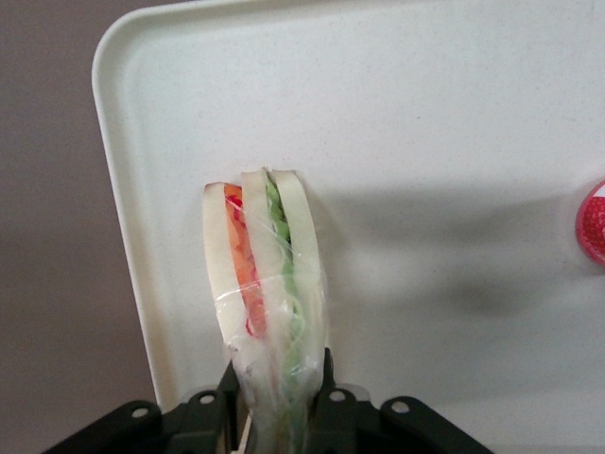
Q1. how far is the sandwich at (x=266, y=273) off the gripper centerline, left or right?
A1. left: 3 mm

Q2. How far do I need to slide sideways to line up with the tray at (x=454, y=142)?
[1] left: 84 mm
[2] right: 84 mm
A2. [2]

Q3. Would the gripper still be short of the tray at (x=454, y=142) after advancing 47 mm in the direction it points?
[1] Yes
[2] No
A3. [2]

